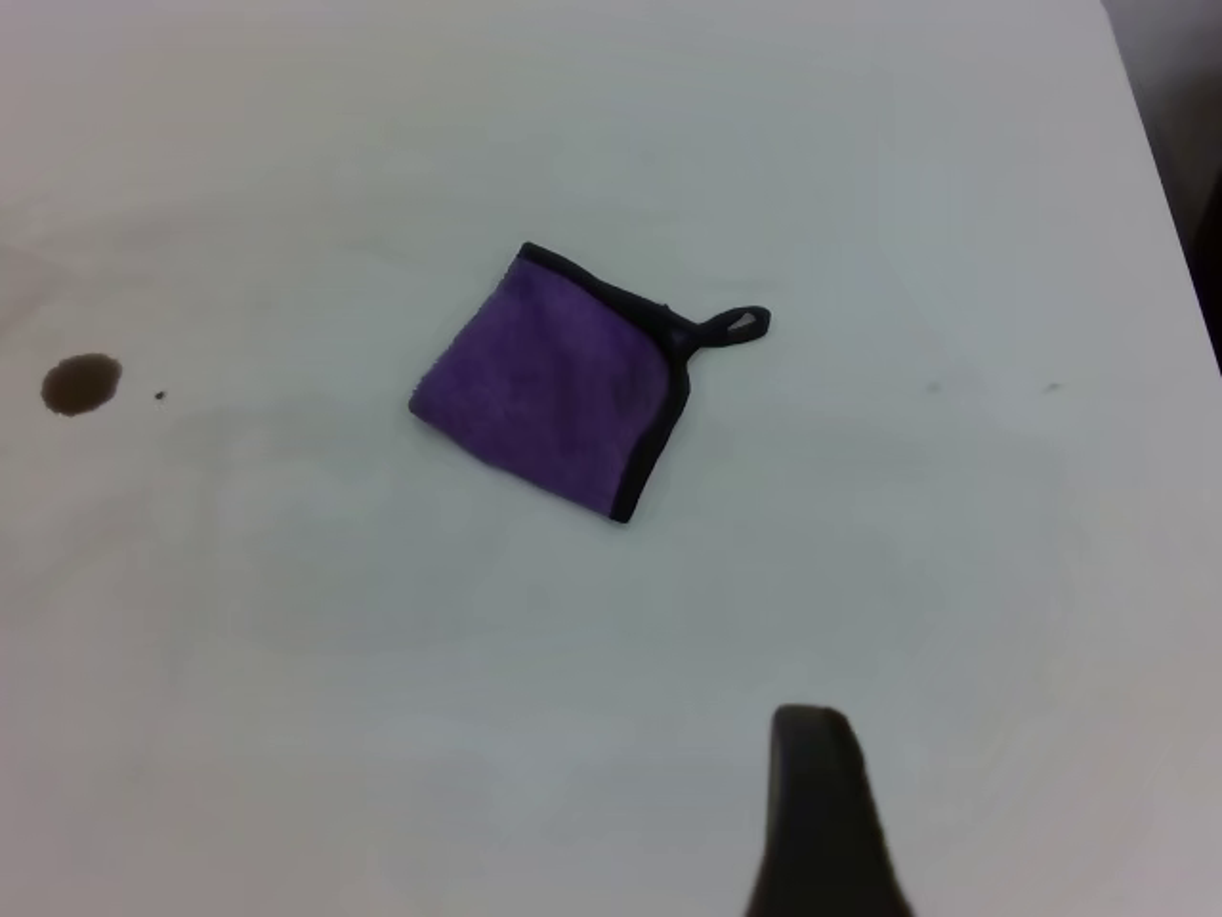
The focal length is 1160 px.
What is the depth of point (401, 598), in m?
0.503
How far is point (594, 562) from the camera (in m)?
0.514
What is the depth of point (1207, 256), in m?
0.760
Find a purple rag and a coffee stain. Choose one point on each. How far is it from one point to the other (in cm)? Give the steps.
Purple rag: pixel (554, 381), depth ≈ 55.2 cm
Coffee stain: pixel (81, 384), depth ≈ 55.5 cm
Gap across the image ≈ 22.4 cm
Depth gap = 55.5 − 55.2 = 0.3 cm
Total distance = √(gap across the image² + depth gap²) = √(22.4² + 0.3²) = 22.4 cm
